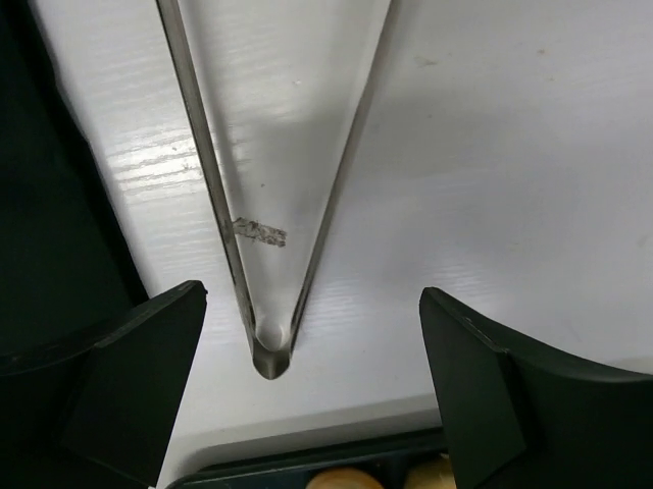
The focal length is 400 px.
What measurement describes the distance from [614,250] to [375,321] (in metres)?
0.134

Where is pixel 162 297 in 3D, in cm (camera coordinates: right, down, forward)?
(-5.2, 1.6, 12.7)

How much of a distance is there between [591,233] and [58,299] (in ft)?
0.935

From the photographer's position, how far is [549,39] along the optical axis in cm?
17.8

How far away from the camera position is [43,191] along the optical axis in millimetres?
190

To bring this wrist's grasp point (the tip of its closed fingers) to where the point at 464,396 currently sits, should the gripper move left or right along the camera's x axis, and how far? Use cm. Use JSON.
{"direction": "right", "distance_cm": 4.1}

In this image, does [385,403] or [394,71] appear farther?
[385,403]

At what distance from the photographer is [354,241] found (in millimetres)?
211

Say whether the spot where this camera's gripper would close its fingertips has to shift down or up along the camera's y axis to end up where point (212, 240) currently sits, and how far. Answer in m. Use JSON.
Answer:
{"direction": "up", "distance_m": 0.020}

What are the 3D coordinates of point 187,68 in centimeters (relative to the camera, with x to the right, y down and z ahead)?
(-6.4, -8.2, 18.2)

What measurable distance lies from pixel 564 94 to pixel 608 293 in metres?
0.115

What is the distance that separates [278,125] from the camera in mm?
191

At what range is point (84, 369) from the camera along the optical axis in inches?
3.10

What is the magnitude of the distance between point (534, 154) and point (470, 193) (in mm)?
35

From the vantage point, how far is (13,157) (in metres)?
0.184

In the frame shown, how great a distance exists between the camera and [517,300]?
8.81 inches

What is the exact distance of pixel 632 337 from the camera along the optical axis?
0.763 feet

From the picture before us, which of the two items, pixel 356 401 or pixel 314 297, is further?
pixel 356 401

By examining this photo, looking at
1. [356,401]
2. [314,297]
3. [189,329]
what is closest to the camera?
[189,329]

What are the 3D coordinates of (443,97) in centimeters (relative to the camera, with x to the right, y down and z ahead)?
(5.5, -7.1, 18.6)

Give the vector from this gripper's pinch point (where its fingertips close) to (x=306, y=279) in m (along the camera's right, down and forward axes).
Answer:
(-0.005, 0.000, 0.069)

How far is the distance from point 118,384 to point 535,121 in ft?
0.657

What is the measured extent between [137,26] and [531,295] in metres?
0.239

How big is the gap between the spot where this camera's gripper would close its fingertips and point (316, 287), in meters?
0.071

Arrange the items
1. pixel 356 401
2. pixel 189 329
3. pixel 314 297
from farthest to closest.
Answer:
1. pixel 356 401
2. pixel 314 297
3. pixel 189 329

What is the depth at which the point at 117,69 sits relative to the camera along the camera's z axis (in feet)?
0.597

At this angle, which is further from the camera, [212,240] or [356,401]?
[356,401]
